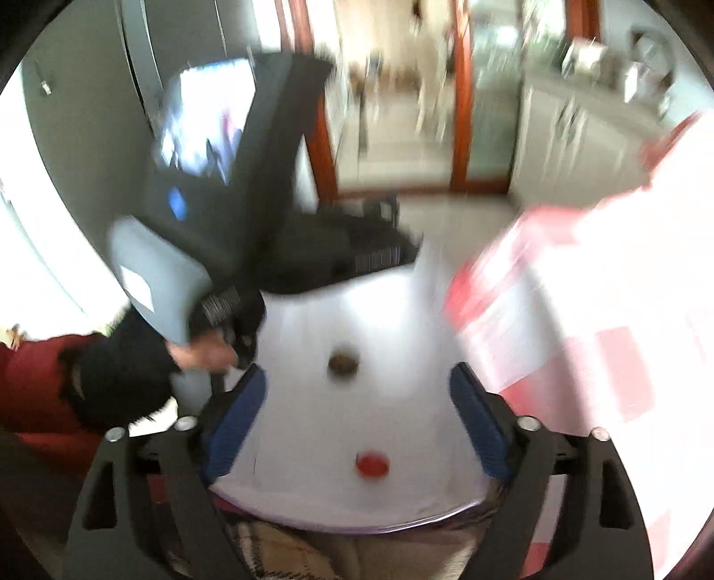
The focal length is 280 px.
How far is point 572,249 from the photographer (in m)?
0.185

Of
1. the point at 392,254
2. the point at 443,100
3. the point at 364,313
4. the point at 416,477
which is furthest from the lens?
the point at 443,100

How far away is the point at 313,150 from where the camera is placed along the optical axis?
4.346 ft

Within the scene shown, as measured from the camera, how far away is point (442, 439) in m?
0.312

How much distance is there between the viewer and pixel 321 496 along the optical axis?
28.0 centimetres

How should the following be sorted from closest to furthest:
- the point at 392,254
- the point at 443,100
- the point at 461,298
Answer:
the point at 392,254
the point at 461,298
the point at 443,100

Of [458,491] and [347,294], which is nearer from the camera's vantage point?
[458,491]

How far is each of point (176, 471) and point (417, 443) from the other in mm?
328

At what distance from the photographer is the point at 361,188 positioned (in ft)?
5.296

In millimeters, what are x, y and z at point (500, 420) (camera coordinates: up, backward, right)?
(-40, -75, 46)

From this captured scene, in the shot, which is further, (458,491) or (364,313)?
(364,313)

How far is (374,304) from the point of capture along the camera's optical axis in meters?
0.467

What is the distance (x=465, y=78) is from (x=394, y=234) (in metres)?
1.423

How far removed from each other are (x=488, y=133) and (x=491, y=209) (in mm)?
452

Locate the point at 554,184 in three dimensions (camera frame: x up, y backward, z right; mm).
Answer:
(457, -850, 802)

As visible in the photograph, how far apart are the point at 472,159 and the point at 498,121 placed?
0.978 ft

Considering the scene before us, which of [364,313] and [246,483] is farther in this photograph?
[364,313]

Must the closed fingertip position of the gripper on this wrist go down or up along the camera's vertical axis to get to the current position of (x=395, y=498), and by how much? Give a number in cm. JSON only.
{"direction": "down", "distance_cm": 21.3}

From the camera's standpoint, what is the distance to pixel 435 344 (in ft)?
1.322

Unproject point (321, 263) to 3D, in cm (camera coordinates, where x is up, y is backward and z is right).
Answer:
(1.8, -14.4, -1.9)

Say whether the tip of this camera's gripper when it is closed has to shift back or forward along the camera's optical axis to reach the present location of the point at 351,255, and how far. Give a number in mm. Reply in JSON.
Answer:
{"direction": "forward", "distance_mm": 26}

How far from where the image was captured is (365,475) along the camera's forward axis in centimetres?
29.5

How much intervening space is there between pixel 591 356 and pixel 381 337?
12.54 inches

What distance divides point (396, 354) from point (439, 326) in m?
0.084

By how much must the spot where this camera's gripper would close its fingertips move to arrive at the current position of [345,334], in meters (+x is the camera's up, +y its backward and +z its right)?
(-0.025, -0.307, -0.022)

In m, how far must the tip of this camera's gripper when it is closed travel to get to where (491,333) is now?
0.133

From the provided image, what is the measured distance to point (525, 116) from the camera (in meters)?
0.898
